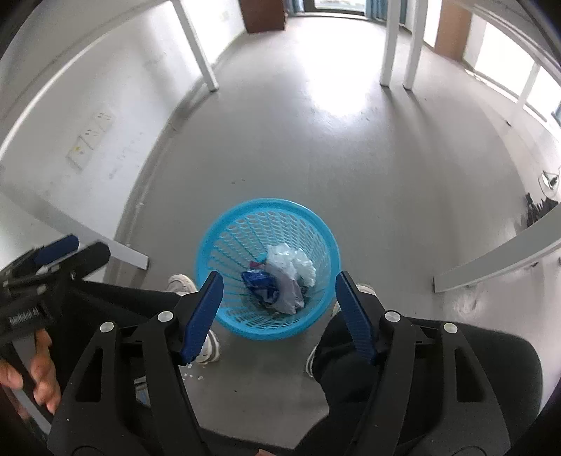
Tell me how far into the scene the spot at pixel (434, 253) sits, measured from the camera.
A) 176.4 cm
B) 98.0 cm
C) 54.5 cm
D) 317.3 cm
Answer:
C)
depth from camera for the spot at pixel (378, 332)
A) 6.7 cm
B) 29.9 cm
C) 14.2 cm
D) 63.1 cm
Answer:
A)
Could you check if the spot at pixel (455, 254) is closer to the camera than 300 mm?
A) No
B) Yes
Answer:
A)
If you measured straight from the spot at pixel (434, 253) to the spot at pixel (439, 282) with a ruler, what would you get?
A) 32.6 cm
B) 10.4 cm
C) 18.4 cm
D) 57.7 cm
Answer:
B)
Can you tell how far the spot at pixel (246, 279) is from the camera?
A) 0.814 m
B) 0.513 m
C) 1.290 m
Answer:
B)
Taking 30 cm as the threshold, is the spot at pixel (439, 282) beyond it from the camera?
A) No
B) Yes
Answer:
B)
